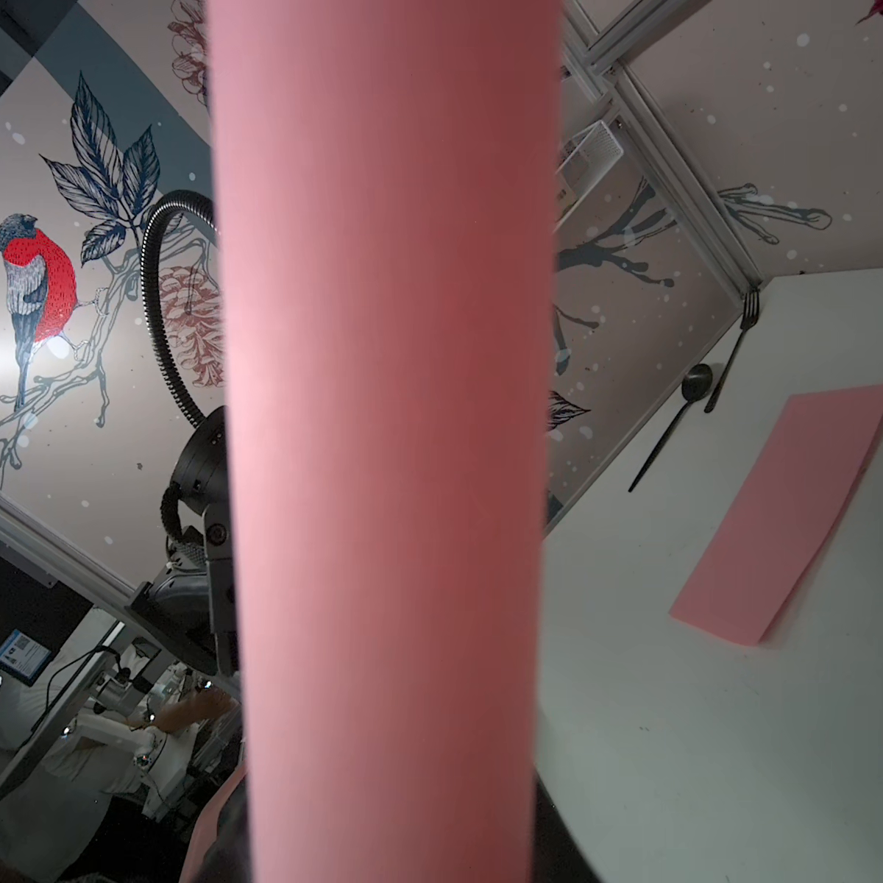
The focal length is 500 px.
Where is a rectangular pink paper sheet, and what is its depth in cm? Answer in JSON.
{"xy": [798, 486], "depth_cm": 51.9}
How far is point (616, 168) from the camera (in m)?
0.773
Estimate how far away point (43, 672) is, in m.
0.815
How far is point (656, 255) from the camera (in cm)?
80.9
